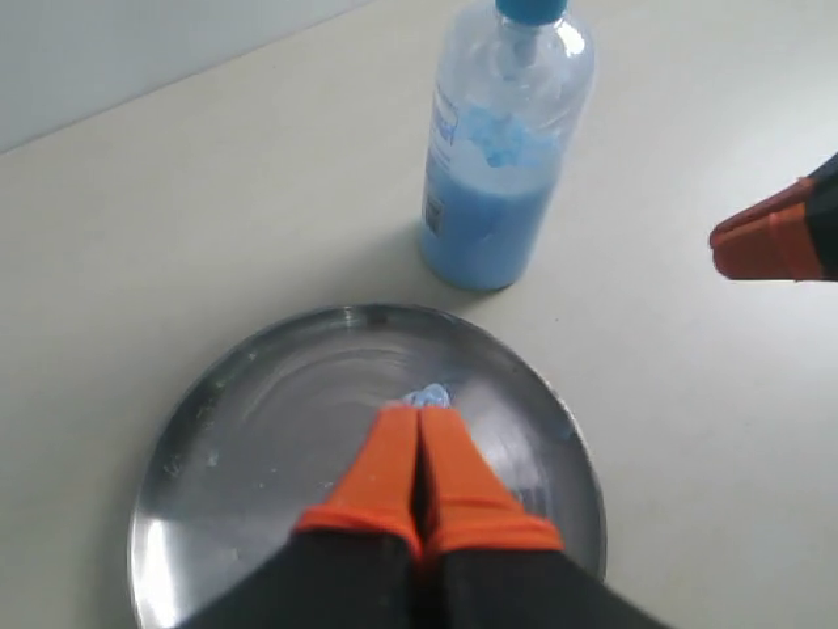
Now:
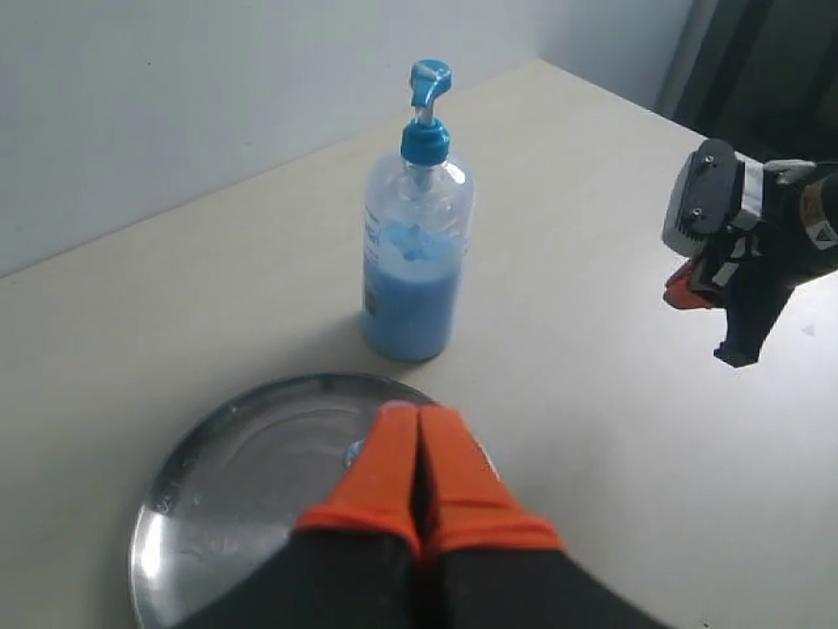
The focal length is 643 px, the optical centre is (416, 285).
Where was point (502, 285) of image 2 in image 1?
[594, 194]
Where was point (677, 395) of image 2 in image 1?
[821, 350]
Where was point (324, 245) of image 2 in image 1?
[370, 134]
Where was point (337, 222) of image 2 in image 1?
[386, 103]
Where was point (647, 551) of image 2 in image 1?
[780, 558]
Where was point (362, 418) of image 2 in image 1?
[413, 361]
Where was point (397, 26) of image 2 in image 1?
out of view
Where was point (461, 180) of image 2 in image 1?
[579, 50]
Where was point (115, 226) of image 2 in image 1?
[115, 99]
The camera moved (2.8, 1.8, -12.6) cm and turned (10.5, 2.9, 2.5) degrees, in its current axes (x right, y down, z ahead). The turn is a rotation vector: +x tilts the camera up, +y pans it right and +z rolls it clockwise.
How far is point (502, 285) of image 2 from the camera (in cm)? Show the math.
Same point in image 1: (594, 194)
Lens distortion: small
Corrected for the turn = (594, 194) rotated by (-10.5, -2.9, -2.5) degrees = (556, 306)
Parallax in x = 556 - 502 = 54 px
Pixels from centre = 556 - 416 = 140 px
Depth = (focal length * move right - pixels from centre * move ahead) / parallax = (643 * 2.8 - 140 * (-12.6)) / 54 = (1800.4 - (-1764)) / 54 = 3564.4 / 54 = 66.0 cm
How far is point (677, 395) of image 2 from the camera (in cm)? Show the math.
Same point in image 1: (821, 350)
Lens distortion: small
Corrected for the turn = (821, 350) rotated by (-10.5, -2.9, -2.5) degrees = (794, 451)
Parallax in x = 794 - 677 = 117 px
Pixels from centre = 794 - 416 = 378 px
Depth = (focal length * move right - pixels from centre * move ahead) / parallax = (643 * 2.8 - 378 * (-12.6)) / 117 = (1800.4 - (-4762.8)) / 117 = 6563.2 / 117 = 56.1 cm
